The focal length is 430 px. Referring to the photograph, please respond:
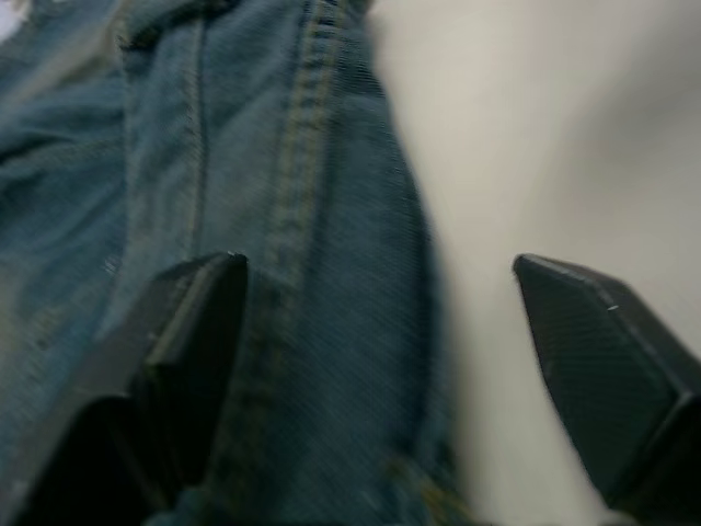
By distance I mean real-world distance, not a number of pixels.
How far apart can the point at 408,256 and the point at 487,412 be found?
39 millimetres

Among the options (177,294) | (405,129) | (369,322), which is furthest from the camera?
(405,129)

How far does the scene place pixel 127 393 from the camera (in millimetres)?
53

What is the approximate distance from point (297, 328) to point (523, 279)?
0.052 meters

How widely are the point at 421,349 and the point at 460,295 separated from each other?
0.66 inches

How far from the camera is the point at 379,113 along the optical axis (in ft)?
0.439

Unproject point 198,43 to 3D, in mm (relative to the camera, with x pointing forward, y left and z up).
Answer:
(161, 56, 82)

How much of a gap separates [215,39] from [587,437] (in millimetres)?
170

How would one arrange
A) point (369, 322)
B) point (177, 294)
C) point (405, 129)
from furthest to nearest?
point (405, 129) > point (369, 322) > point (177, 294)

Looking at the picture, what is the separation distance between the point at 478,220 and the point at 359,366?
4.9 centimetres

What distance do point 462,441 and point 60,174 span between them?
0.734ft

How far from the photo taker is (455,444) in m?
0.084

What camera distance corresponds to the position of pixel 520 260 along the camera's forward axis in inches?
3.80

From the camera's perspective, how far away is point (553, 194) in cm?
10.8

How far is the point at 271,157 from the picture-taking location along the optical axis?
124 mm

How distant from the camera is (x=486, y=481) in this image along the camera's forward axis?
0.262 ft

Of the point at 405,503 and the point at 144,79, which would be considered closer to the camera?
the point at 405,503

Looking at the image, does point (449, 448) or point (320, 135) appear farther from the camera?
point (320, 135)

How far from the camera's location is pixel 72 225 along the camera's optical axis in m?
0.193

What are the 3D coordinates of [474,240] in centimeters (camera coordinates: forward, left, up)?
(10.8, -3.2, 0.5)

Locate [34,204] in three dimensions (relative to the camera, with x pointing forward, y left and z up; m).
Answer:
(0.213, 0.155, 0.028)

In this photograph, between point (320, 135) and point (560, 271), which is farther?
point (320, 135)

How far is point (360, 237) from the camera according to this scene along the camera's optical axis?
0.108 metres
